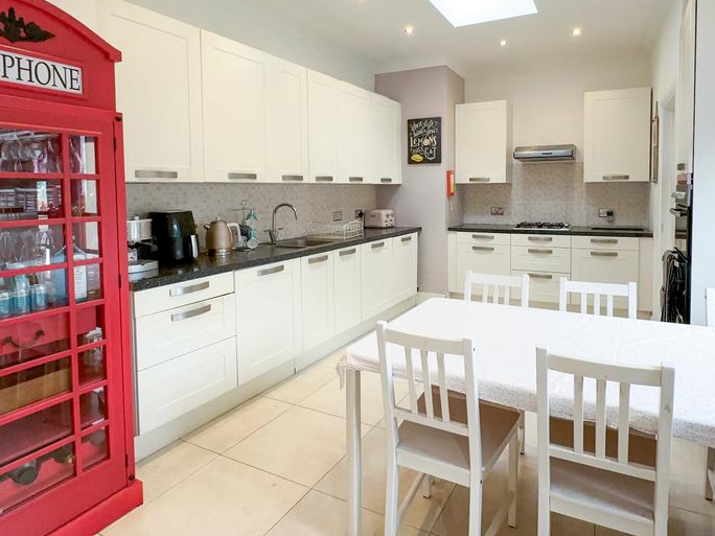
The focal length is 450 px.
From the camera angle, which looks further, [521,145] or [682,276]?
[521,145]

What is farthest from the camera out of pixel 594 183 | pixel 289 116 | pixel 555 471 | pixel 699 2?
pixel 594 183

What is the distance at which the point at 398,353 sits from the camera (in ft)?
5.19

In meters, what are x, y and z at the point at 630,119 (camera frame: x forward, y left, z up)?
(4.14, -2.68, 1.45)

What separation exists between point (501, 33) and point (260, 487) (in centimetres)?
395

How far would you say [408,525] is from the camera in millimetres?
1848

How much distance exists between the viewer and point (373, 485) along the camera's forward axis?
6.93 feet

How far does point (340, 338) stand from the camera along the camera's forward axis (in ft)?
12.6

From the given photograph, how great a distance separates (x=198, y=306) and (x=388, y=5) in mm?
2603

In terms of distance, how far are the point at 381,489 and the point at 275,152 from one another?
228cm

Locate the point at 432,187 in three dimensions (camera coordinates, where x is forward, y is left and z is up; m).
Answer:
(4.87, -0.84, 0.89)

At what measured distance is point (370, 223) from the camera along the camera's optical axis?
193 inches

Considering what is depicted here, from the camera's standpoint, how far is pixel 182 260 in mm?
2825

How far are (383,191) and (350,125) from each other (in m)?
1.26

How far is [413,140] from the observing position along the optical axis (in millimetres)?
4907

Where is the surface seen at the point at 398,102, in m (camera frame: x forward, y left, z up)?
(4.88, -0.47, 1.82)

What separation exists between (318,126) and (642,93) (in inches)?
123

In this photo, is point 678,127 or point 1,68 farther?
point 678,127

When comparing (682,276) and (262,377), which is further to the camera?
(262,377)

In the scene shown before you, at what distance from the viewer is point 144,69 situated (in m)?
2.42

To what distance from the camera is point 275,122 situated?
3.26m

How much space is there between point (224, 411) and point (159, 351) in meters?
0.66

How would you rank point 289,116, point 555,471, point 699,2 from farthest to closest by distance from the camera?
point 289,116 > point 699,2 > point 555,471
